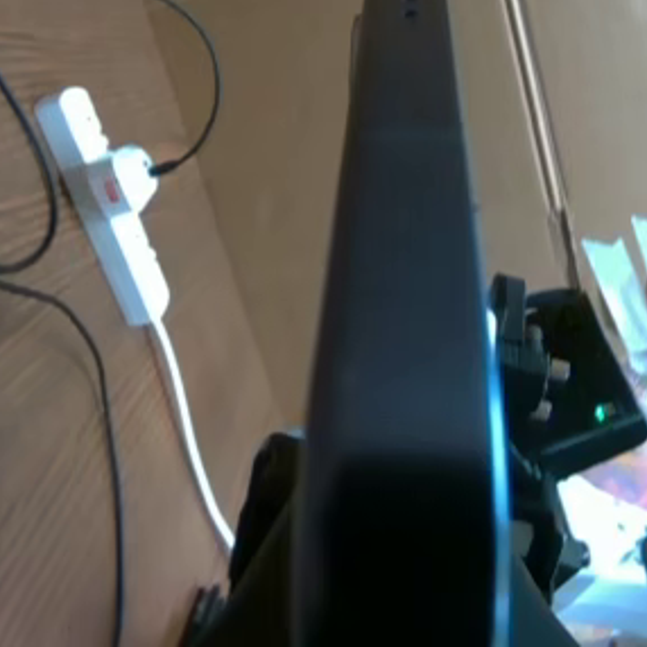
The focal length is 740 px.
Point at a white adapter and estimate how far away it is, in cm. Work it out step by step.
Location: (111, 184)
Edge pixels: (70, 89), (167, 304)
Span in the image = sqrt((167 - 70)**2 + (304 - 89)**2) = 236 px
Physical span ~ 20.1 cm
Distance from the camera = focal length * physical span / span in the image = 740 * 20.1 / 236 = 63.0 cm
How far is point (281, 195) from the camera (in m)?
0.964
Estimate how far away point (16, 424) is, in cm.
44.9
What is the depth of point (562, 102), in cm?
91.8
